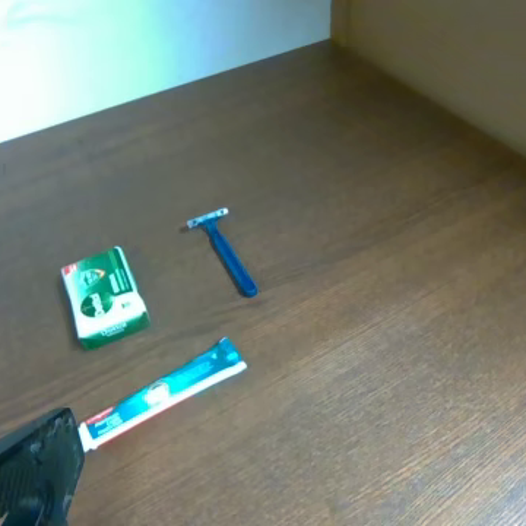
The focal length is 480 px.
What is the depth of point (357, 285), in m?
0.447
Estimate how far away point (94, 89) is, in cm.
64.5
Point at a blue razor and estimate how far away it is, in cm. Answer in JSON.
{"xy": [205, 221], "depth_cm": 50.0}
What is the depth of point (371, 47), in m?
0.736
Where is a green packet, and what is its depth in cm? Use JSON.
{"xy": [108, 307], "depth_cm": 40.2}
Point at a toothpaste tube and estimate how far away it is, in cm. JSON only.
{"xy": [218, 364], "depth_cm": 38.4}
